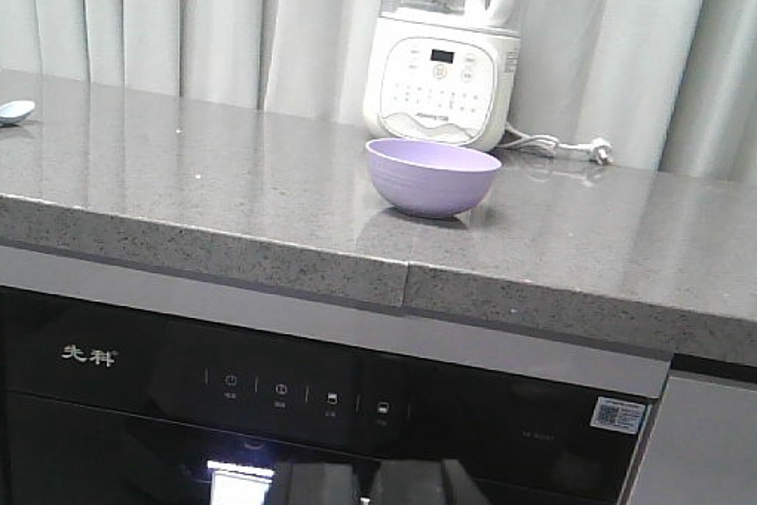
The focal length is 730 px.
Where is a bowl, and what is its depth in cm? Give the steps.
Pixel: (432, 180)
Edges: (369, 172), (489, 187)
Size in pixels = sqrt((489 - 369)^2 + (187 - 172)^2) = 121 px
Actual size: about 11.5 cm
Depth = focal length * actual size / size in pixels = 730 * 11.5 / 121 = 69.4 cm
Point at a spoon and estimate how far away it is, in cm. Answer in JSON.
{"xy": [11, 113], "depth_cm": 84.9}
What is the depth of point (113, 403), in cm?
70.4
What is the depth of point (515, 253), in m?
0.656
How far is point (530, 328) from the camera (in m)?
0.615
